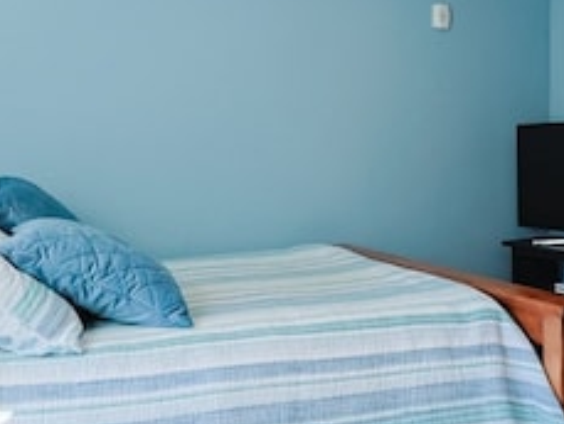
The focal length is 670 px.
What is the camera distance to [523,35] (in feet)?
12.7

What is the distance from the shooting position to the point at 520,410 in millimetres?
1946

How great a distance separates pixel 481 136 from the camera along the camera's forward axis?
378 centimetres

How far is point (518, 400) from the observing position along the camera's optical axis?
6.39ft

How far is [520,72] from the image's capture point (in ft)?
12.7

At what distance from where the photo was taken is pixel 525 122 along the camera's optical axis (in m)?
3.93

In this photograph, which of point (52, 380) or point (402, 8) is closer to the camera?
point (52, 380)

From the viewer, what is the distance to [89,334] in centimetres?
180

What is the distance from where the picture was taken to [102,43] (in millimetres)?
2901

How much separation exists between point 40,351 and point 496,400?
1.22 meters

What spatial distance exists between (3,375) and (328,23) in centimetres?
231

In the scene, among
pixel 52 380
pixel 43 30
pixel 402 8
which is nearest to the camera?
pixel 52 380

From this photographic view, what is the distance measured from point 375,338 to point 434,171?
2.00 m

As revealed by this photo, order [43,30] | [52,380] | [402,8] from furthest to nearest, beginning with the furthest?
1. [402,8]
2. [43,30]
3. [52,380]

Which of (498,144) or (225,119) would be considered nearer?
(225,119)

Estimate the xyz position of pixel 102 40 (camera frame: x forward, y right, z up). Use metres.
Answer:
(2.90, -0.72, 0.73)

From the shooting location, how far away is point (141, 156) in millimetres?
3010

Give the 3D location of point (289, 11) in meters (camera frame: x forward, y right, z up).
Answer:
(3.23, 0.06, 0.99)

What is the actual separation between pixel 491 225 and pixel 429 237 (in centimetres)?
46

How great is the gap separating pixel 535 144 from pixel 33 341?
2.98 metres

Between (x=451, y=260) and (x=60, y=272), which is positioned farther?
(x=451, y=260)

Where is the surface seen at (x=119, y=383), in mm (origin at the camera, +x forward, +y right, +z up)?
(1655, -354, -385)

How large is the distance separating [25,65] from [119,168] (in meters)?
0.54
